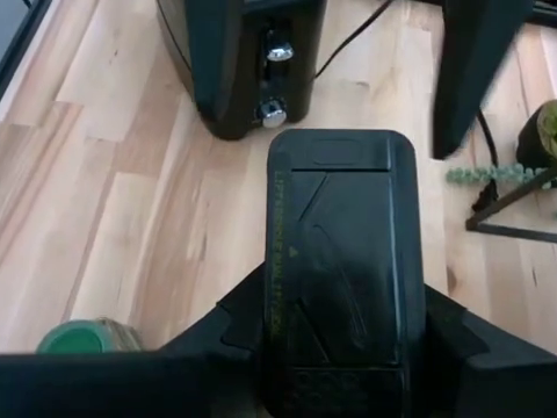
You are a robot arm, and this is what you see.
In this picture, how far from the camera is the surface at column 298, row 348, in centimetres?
Looks like 6.8 centimetres.
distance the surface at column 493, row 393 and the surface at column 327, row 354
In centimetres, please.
2.7 centimetres or so.
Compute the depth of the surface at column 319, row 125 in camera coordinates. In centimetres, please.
44.0 centimetres, roughly.
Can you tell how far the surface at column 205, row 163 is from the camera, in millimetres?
It's roughly 408 millimetres from the lens.
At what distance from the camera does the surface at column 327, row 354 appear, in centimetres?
Around 6.8 centimetres.
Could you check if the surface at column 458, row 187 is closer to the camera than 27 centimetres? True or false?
False.
